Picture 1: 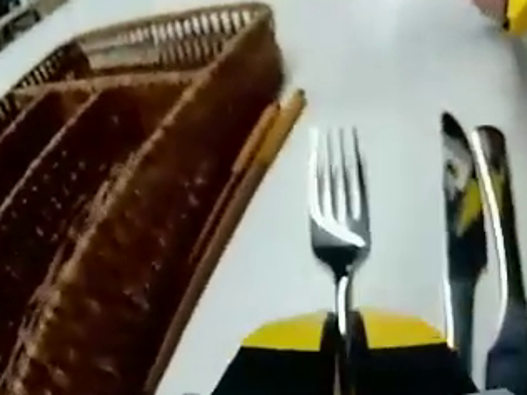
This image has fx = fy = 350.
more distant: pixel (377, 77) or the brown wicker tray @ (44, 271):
Pixel (377, 77).
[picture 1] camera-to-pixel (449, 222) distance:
5.4 inches.
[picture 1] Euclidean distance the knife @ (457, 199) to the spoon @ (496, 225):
0.9 inches.
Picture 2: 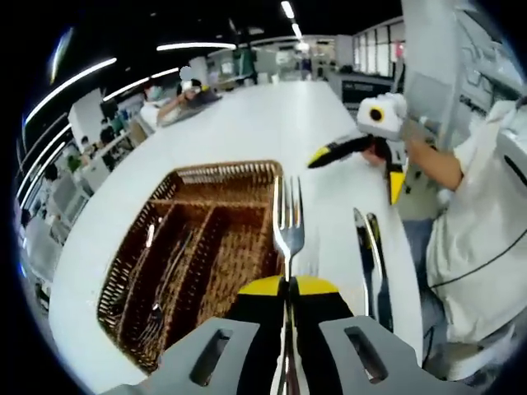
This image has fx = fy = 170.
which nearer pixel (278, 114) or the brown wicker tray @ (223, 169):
The brown wicker tray @ (223, 169).
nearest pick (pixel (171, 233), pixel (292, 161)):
Pixel (171, 233).
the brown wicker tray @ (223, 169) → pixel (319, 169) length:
7.4 inches.
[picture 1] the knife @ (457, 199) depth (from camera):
5.6 inches.
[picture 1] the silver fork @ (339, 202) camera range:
6.3 inches.
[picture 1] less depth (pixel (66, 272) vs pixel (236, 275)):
Pixel (66, 272).
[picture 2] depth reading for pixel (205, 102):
43.1 inches.
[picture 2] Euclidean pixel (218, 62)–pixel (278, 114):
191.5 inches.
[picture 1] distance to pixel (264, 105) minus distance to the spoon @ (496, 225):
3.7 inches.
